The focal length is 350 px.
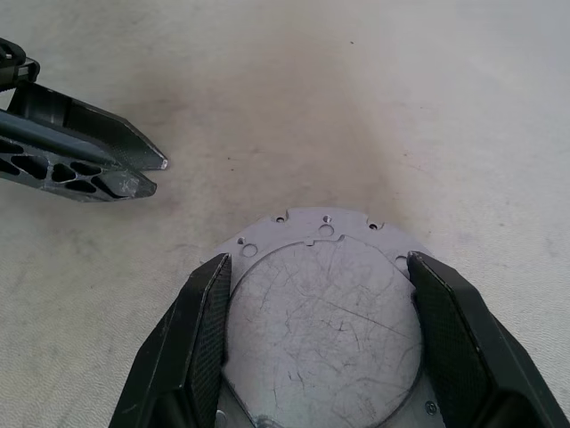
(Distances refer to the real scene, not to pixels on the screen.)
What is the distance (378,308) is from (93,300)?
3.91 inches

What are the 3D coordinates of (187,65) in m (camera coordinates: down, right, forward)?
(-0.096, -0.060, 0.226)

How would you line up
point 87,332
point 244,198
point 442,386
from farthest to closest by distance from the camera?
1. point 244,198
2. point 87,332
3. point 442,386

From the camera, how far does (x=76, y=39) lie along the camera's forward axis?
0.25 meters

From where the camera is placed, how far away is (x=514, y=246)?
0.14 meters

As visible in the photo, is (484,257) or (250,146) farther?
(250,146)

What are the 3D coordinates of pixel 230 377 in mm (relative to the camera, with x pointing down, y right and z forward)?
(39, -12, 84)

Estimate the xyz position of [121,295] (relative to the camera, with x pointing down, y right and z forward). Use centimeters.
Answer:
(3.0, -5.8, 12.8)

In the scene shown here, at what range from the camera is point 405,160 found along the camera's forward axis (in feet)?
0.56

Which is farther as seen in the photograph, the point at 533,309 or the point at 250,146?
the point at 250,146

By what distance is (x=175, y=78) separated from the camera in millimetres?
217

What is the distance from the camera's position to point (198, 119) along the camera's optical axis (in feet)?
0.63

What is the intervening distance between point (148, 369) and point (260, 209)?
9.4cm

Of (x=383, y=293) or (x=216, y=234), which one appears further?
(x=216, y=234)

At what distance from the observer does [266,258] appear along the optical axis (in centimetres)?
10.3

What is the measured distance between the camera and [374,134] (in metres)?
0.18

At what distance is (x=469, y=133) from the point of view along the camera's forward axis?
180 millimetres

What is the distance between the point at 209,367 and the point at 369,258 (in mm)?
54

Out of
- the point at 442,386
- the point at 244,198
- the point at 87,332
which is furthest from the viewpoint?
the point at 244,198

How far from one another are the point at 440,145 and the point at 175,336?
15.7 centimetres

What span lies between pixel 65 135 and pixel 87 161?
0.034 feet

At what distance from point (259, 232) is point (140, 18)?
0.24 meters

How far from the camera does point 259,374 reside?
0.08 metres
